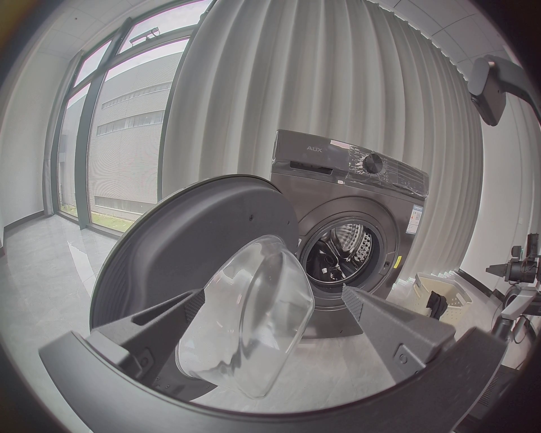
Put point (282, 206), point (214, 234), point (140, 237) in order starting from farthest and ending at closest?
point (282, 206)
point (214, 234)
point (140, 237)

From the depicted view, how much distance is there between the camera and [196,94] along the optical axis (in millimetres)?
621

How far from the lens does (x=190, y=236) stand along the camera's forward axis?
10.6 cm

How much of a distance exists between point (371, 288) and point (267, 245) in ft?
1.793

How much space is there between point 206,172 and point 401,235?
37.22 inches

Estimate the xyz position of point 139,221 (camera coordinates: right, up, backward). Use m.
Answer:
(-0.099, -0.005, -0.088)

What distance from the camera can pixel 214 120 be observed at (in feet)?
2.229

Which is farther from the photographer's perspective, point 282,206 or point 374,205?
point 374,205

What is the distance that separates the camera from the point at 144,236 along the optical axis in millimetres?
87

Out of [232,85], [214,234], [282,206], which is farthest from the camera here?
[232,85]

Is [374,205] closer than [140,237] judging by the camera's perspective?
No

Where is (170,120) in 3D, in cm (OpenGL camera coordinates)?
(-58.1, 55.7, -65.0)

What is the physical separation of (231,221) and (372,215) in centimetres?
45.9

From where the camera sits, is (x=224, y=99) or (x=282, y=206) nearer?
(x=282, y=206)

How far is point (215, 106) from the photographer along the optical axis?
2.149 feet

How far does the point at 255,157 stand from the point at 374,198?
0.605 meters

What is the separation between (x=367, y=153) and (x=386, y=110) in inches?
30.74

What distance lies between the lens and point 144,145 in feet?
2.639

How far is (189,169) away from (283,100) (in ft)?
2.114

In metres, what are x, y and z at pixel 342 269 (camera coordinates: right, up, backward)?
(0.378, -0.279, -0.688)

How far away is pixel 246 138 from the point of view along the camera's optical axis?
71.9 cm

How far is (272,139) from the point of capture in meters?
0.740

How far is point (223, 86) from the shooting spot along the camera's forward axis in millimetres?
623
